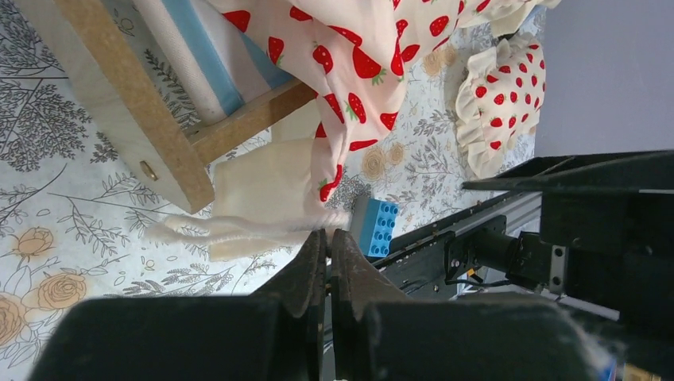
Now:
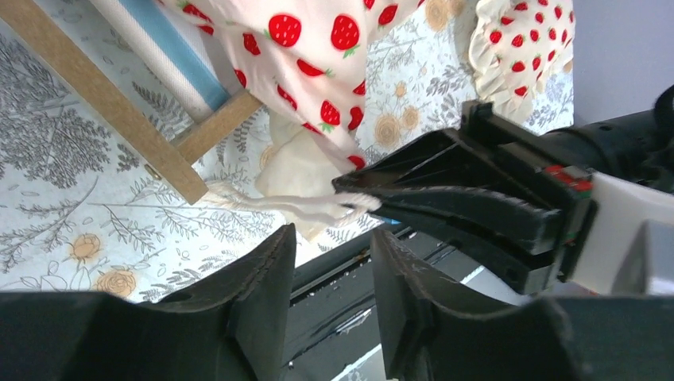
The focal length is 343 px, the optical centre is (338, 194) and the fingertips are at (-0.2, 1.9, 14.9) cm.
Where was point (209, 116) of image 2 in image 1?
[222, 120]
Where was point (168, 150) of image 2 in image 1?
[186, 151]
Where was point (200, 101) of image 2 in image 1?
[215, 104]
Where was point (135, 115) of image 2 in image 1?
[159, 107]
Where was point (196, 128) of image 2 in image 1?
[208, 132]
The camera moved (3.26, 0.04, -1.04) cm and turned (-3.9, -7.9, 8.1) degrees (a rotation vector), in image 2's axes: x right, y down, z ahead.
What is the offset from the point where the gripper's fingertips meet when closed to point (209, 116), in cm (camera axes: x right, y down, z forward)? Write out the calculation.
In image 1: (222, 120)
Lens distortion: small
Corrected for the turn = (222, 120) rotated by (3.9, 7.9, -8.1) degrees = (261, 112)
Disparity in x = 261 - 209 = 52 px
Pixels from centre = 261 - 338 = -77 px
Depth = (focal length · move right - pixels from centre · move ahead) / disparity = (343 · 3.26 - (-77) · (-1.04)) / 52 = (1118.18 - 80.08) / 52 = 1038.1 / 52 = 20.0 cm
Right of the camera = (x - centre x) · depth / focal length = (209 - 338) · 20.0 / 343 = -7.5 cm
Down from the camera = (y - centre y) · depth / focal length = (116 - 194) · 20.0 / 343 = -4.5 cm
Offset = (right, down, depth) - fingertips = (-7.5, -4.5, 20.0) - (-0.2, 1.9, 14.9) = (-7.3, -6.4, 5.1) cm
Is that point where the fingertips would close? no
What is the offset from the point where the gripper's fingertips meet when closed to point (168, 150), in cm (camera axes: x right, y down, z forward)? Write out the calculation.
In image 1: (186, 151)
Lens distortion: small
Corrected for the turn = (186, 151) rotated by (3.9, 7.9, -8.1) degrees = (233, 148)
Disparity in x = 233 - 168 = 65 px
Pixels from centre = 233 - 338 = -105 px
Depth = (focal length · move right - pixels from centre · move ahead) / disparity = (343 · 3.26 - (-105) · (-1.04)) / 65 = (1118.18 - 109.2) / 65 = 1008.98 / 65 = 15.5 cm
Right of the camera = (x - centre x) · depth / focal length = (168 - 338) · 15.5 / 343 = -7.7 cm
Down from the camera = (y - centre y) · depth / focal length = (150 - 194) · 15.5 / 343 = -2.0 cm
Offset = (right, down, depth) - fingertips = (-7.7, -2.0, 15.5) - (-0.2, 1.9, 14.9) = (-7.5, -3.9, 0.6) cm
Is that point where the fingertips would close? no
